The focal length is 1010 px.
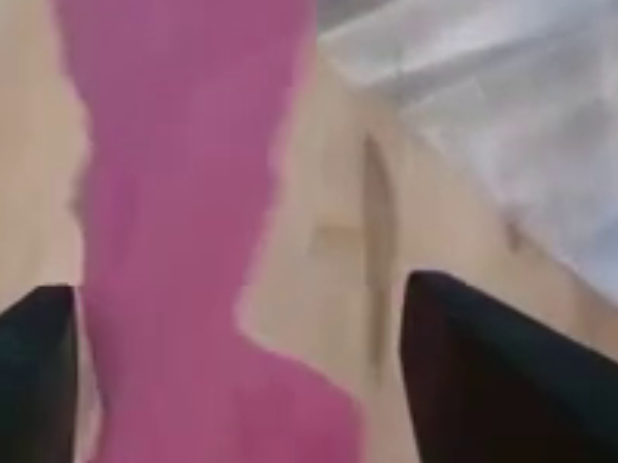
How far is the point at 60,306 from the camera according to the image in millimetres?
98

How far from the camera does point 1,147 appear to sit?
0.330 m

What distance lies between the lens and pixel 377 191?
321 millimetres

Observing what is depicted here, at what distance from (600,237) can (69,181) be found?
6.39 inches

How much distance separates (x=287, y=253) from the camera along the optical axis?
30.2 centimetres

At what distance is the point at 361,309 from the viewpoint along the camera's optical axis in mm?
289

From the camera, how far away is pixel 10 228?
0.305 metres

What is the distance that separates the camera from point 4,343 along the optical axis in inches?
3.34

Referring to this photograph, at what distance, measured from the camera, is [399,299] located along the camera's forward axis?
0.291 meters

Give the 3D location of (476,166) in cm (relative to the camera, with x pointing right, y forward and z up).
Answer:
(5.1, 33.0, 2.1)

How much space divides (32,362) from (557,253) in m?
0.242

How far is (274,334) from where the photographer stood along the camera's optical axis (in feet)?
0.922

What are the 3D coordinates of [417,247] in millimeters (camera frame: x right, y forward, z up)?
(30, 306, -4)

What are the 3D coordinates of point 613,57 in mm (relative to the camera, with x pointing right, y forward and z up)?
(105, 372, 62)
